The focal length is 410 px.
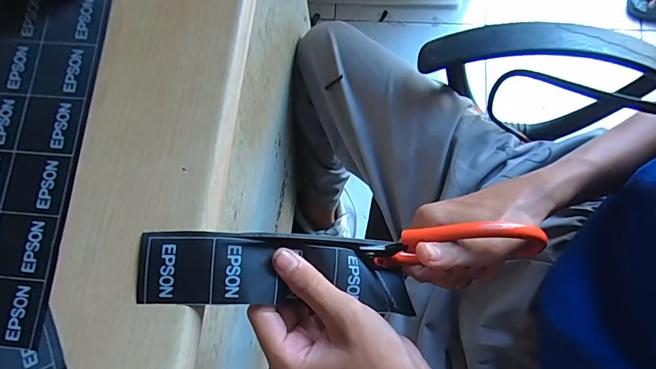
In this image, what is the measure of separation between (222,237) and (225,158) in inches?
2.06

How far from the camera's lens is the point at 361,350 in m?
0.239

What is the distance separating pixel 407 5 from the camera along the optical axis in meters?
1.117

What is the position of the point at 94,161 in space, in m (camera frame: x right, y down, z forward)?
(-0.153, -0.015, 0.272)

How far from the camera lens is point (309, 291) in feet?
0.829

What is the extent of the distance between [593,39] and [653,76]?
3.05 inches

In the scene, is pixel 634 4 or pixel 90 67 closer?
pixel 90 67

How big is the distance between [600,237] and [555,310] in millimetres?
70

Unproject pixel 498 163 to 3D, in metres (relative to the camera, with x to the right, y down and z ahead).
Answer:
(0.192, -0.024, 0.466)

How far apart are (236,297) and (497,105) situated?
988 mm

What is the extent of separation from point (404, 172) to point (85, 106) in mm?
357

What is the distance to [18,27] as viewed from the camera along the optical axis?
0.968 ft

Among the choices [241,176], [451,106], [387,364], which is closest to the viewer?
[387,364]

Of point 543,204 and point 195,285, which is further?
point 543,204

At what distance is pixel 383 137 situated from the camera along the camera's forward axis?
528 mm

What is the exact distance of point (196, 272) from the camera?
254 mm

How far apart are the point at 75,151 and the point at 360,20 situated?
3.248 ft

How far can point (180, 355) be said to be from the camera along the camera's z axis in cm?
24.6

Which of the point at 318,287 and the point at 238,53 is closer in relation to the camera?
the point at 318,287

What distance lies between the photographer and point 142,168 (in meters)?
0.269

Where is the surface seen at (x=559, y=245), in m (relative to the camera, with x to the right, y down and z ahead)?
(0.210, 0.056, 0.374)

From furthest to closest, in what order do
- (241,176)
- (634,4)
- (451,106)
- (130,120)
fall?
(634,4)
(451,106)
(241,176)
(130,120)

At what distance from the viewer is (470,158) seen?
479mm
